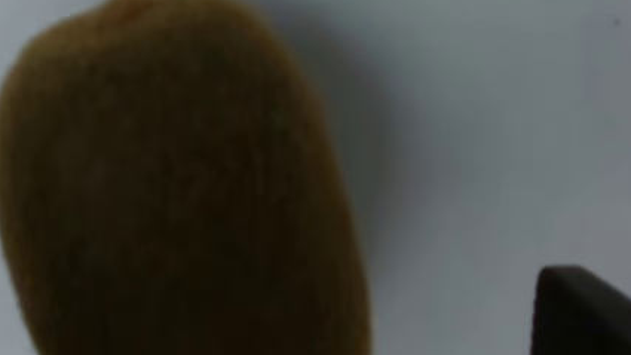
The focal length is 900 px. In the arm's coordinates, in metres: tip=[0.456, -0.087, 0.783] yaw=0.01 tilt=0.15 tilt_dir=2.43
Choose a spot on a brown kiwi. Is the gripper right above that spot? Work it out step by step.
Brown kiwi: pixel (180, 244)
Going straight down, the gripper lands at: (237, 289)
Error right in the picture ≈ -0.008 m
Error up in the picture ≈ 0.007 m
Picture right, in the arm's axes = (cos(yaw), sin(yaw)) = (cos(0.01), sin(0.01)) = (1.000, 0.010)
Picture up, in the arm's axes = (-sin(yaw), cos(yaw)) = (-0.010, 1.000)
Move = error right × picture right + error up × picture up = -0.008 × (1.000, 0.010) + 0.007 × (-0.010, 1.000) = (-0.008, 0.007) m
Target = tip + move = (0.456, -0.087) + (-0.008, 0.007) = (0.448, -0.080) m
Distance to move = √((-0.008)² + 0.007²) = 0.011 m
Lined up (within 0.02 m)? 0.011 < 0.02, so yes
